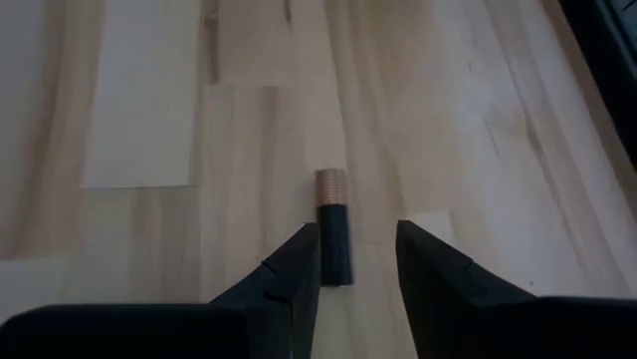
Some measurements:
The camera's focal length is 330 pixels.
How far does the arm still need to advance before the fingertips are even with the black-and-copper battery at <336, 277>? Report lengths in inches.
0.4 inches.
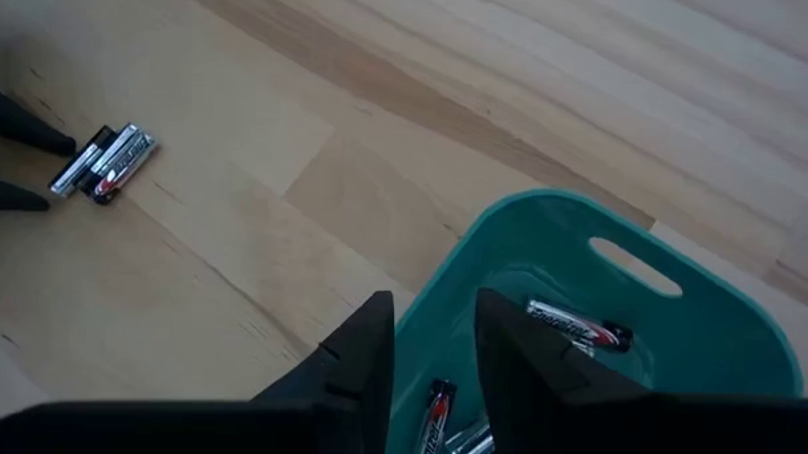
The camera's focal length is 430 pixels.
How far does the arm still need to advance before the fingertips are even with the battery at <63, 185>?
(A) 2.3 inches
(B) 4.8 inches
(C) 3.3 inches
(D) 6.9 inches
B
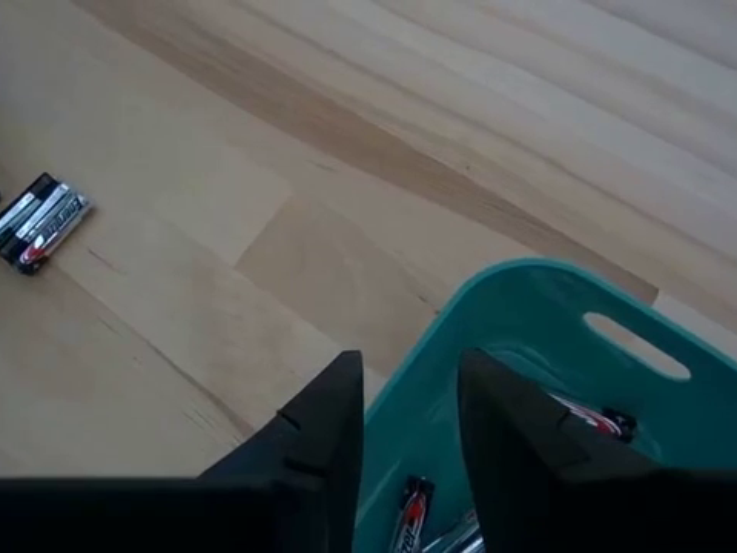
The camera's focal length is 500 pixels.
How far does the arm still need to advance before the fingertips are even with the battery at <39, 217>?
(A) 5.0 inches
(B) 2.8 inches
A
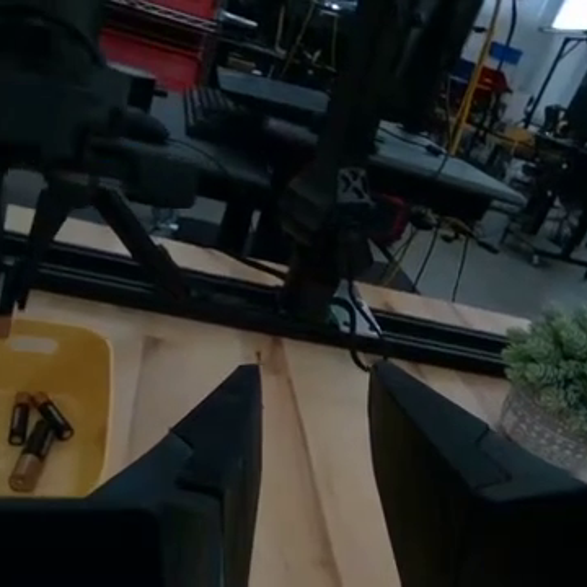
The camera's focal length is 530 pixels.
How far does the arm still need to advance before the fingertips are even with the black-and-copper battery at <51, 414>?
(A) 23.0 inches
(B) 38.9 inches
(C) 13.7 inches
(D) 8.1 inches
D
